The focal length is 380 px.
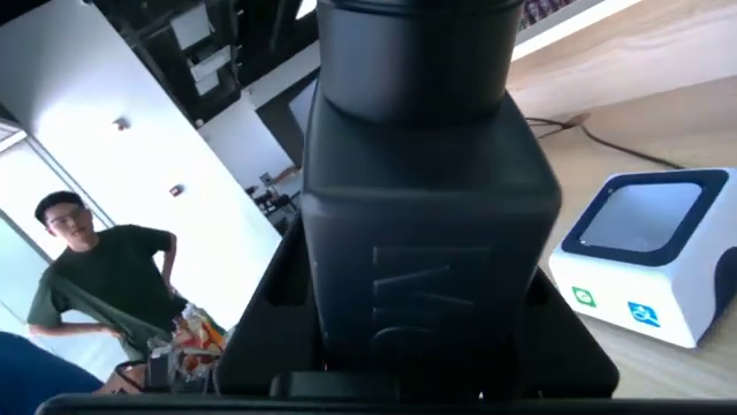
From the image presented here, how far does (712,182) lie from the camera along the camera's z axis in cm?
25.1

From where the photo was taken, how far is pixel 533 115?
75.9 centimetres

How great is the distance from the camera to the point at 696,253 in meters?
0.235

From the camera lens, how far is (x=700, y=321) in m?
0.239

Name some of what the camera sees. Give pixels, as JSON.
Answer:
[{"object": "bottle", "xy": [420, 220]}, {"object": "scanner", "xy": [651, 254]}]

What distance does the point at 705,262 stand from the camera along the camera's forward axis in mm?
235
